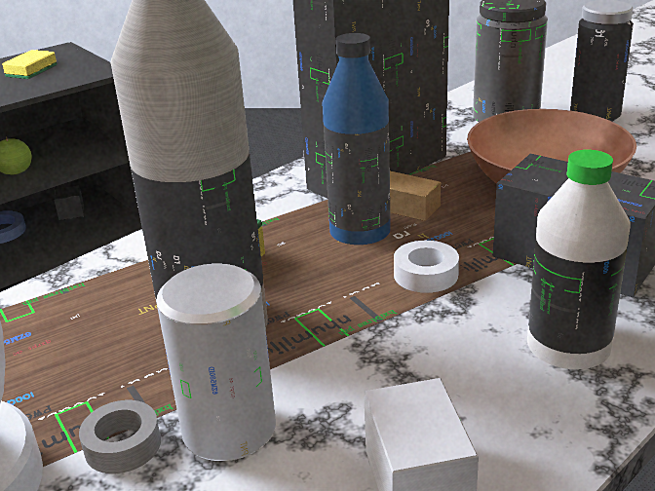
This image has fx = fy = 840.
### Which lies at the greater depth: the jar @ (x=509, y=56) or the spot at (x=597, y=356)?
My answer is the jar @ (x=509, y=56).

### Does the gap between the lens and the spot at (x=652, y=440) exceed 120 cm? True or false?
False.

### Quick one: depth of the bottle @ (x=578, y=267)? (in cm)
It's 59.1 cm away.

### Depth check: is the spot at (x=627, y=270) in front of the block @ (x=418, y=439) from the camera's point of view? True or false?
False.

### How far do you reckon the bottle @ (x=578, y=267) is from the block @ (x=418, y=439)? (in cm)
I get 18.0 cm.

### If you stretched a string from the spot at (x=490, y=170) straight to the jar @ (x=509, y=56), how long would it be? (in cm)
About 20.1 cm apart.

